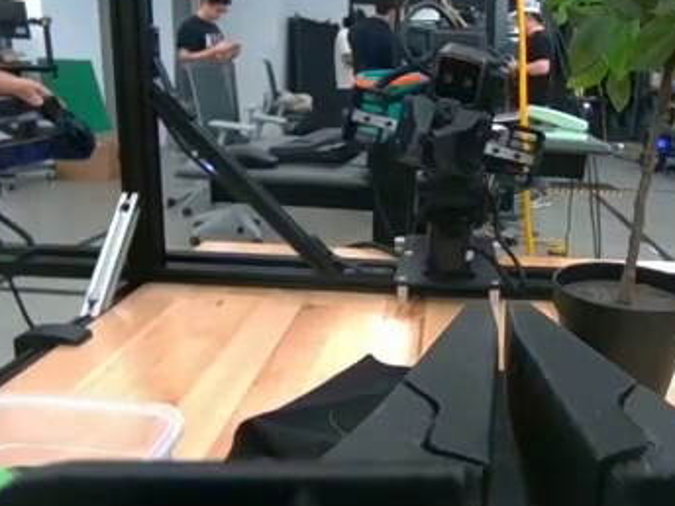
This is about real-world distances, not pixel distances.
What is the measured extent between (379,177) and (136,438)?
762mm

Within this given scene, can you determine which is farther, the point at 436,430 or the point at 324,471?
the point at 436,430

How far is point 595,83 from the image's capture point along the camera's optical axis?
41.8cm

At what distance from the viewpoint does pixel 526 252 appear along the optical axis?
2.920ft

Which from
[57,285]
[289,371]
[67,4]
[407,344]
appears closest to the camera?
[289,371]

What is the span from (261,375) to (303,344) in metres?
0.070

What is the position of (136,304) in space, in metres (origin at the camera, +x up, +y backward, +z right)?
(-0.054, -0.732, -0.209)

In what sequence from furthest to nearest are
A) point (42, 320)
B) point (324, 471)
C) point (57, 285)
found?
point (57, 285), point (42, 320), point (324, 471)

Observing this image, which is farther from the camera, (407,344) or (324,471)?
(407,344)

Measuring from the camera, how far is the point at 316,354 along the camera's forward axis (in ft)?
1.998

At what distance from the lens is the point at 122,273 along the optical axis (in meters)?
0.781

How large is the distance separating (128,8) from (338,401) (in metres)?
0.481

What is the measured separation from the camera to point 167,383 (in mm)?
559

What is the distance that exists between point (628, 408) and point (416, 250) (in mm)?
751

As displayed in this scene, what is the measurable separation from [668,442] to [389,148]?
557mm

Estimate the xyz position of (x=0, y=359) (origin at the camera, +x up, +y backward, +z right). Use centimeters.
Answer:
(-10.3, -69.1, -32.2)

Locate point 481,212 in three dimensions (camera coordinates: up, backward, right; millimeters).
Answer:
(47, -730, 170)

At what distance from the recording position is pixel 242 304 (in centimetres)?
72.8

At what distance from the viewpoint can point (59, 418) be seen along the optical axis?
0.377 meters

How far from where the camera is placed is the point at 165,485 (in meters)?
0.038

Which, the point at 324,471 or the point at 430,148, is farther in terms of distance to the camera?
the point at 430,148

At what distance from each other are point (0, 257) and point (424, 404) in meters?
0.863

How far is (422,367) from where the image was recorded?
8.0cm
